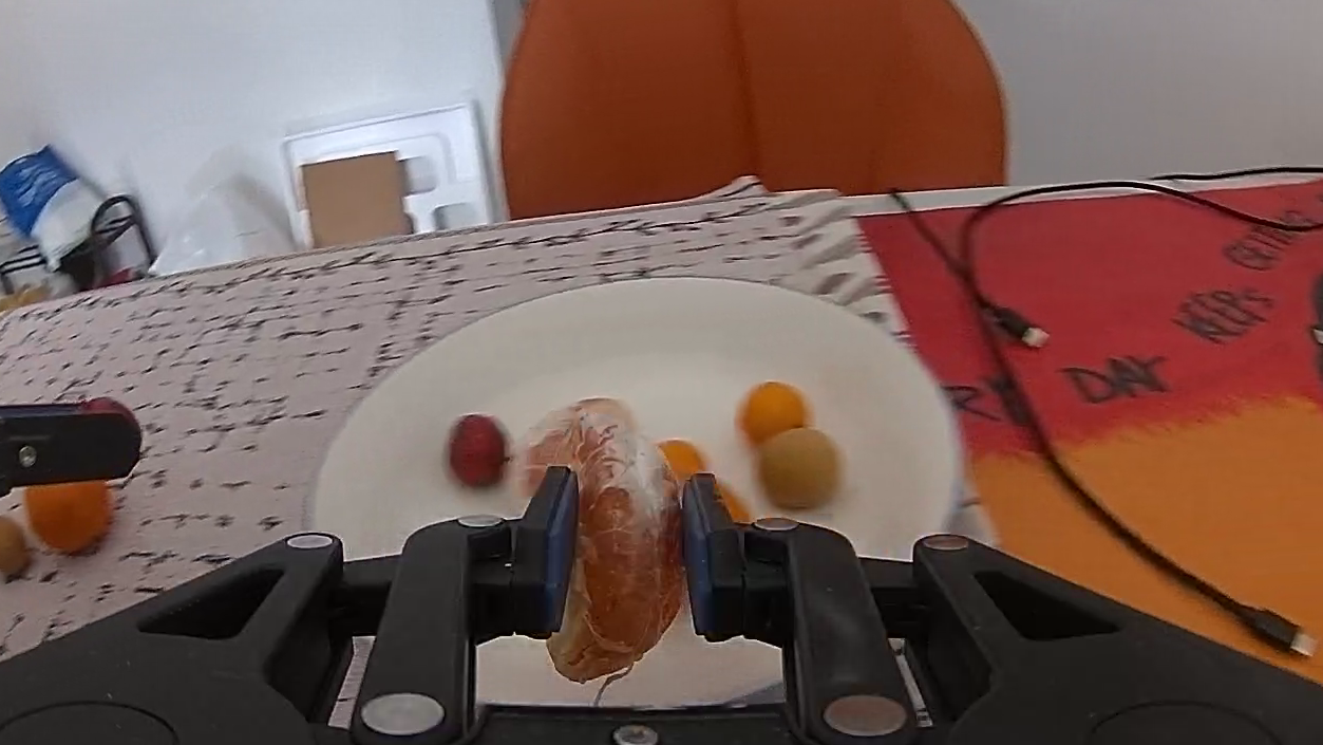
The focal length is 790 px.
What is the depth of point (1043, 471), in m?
0.257
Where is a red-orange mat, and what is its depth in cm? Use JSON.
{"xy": [1195, 362], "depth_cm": 29.3}
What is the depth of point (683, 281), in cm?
32.3
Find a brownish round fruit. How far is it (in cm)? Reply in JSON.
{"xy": [799, 468], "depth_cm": 24.1}
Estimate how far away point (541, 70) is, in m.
0.666
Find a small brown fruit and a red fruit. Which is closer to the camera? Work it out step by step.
Small brown fruit: at (4, 544), depth ≈ 24.2 cm
Red fruit: at (477, 449), depth ≈ 26.8 cm
Compare the depths: 24.2 < 26.8
Closer to the camera: small brown fruit
